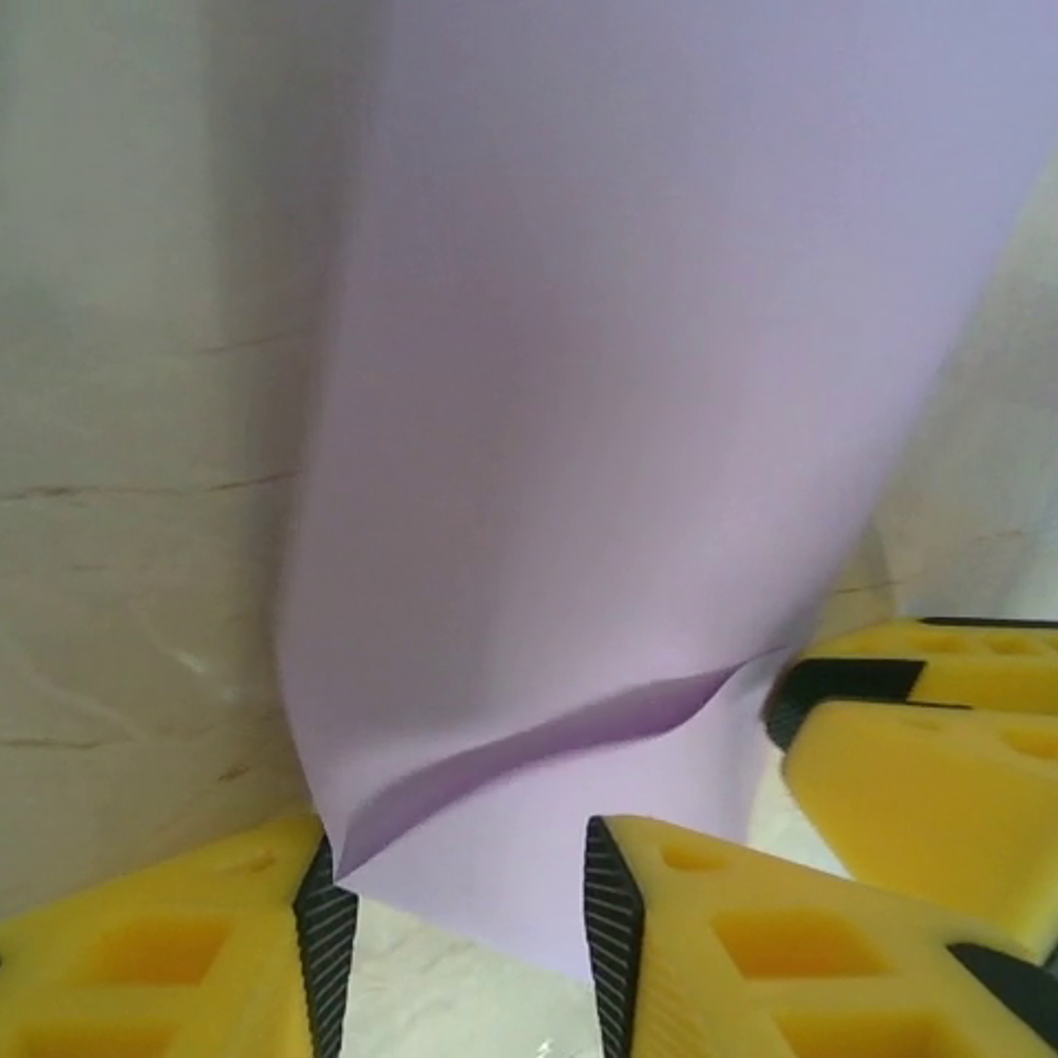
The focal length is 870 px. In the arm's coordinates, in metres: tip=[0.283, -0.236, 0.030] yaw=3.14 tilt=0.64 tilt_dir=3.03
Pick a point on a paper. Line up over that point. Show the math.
Paper: at (651, 397)
Going straight down, the gripper lands at: (404, 789)
Error right in the picture ≈ 0.033 m
Error up in the picture ≈ 0.042 m
Picture right, in the arm's axes = (cos(yaw), sin(yaw)) = (cos(3.14), sin(3.14)) = (-1.000, 0.002)
Picture up, in the arm's axes = (-sin(yaw), cos(yaw)) = (-0.002, -1.000)
Move = error right * picture right + error up * picture up = 0.033 * (-1.000, 0.002) + 0.042 * (-0.002, -1.000) = (-0.033, -0.042) m
New position = tip + move = (0.283, -0.236) + (-0.033, -0.042) = (0.250, -0.278) m
Length of the move = sqrt((-0.033)^2 + (-0.042)^2) = 0.053 m
Lined up already (within 0.02 m)? 0.053 >= 0.02, so no
